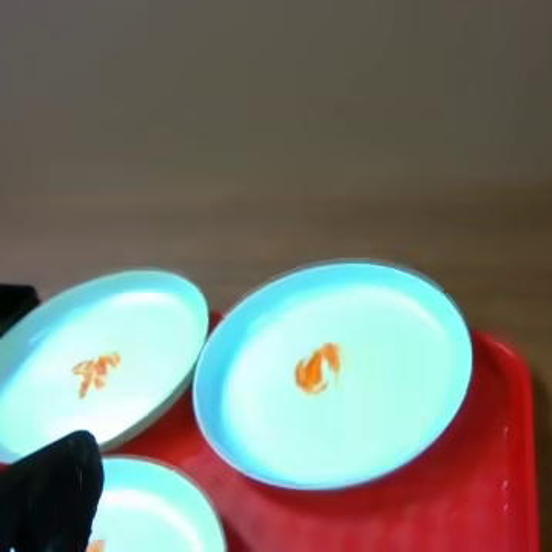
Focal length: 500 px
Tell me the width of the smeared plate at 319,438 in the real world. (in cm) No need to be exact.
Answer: 18 cm.
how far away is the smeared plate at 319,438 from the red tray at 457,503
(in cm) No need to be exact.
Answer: 9 cm.
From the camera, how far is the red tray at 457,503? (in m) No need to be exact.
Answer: 0.27 m.
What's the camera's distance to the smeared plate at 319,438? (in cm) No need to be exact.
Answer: 31 cm.
